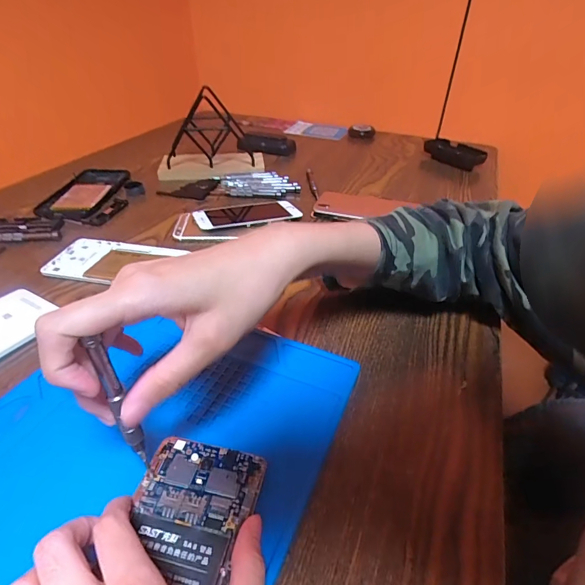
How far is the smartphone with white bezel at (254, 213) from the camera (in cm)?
50.9
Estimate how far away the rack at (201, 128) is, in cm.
62.7
